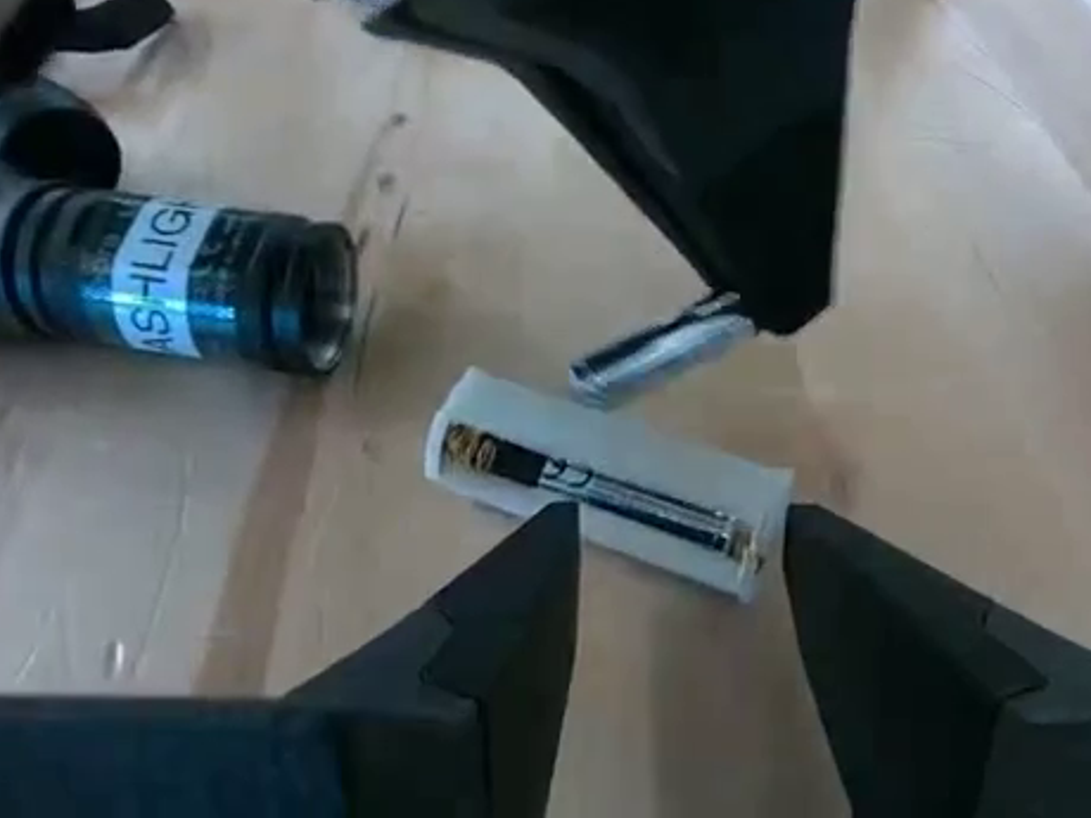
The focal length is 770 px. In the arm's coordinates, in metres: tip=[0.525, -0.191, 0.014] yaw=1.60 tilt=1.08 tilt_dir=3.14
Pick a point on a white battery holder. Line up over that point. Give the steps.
White battery holder: pixel (601, 491)
Going straight down, the gripper lands at: (684, 531)
Offset right in the picture ≈ -0.012 m
Offset up in the picture ≈ 0.005 m
Picture right, in the arm's axes = (cos(yaw), sin(yaw)) = (cos(1.60), sin(1.60)) = (-0.029, 1.000)
Picture up, in the arm's axes = (-sin(yaw), cos(yaw)) = (-1.000, -0.029)
Move = offset right × picture right + offset up × picture up = -0.012 × (-0.029, 1.000) + 0.005 × (-1.000, -0.029) = (-0.005, -0.012) m
Target = tip + move = (0.525, -0.191) + (-0.005, -0.012) = (0.520, -0.203) m
Length of the move = √((-0.005)² + (-0.012)²) = 0.013 m
Already lined up (within 0.02 m)? 0.013 < 0.02, so yes
